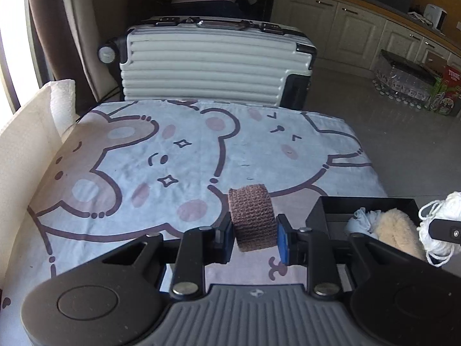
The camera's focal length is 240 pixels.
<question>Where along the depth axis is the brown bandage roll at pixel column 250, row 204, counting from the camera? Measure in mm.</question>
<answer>Around 135 mm.</answer>
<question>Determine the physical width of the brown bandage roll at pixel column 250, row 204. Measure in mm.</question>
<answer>I'd estimate 24 mm.</answer>
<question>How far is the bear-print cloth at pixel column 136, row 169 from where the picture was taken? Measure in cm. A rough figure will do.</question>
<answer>The bear-print cloth at pixel column 136, row 169 sits about 41 cm away.</answer>
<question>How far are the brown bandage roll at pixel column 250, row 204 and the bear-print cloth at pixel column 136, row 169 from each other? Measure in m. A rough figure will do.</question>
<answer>My estimate is 0.36 m.</answer>
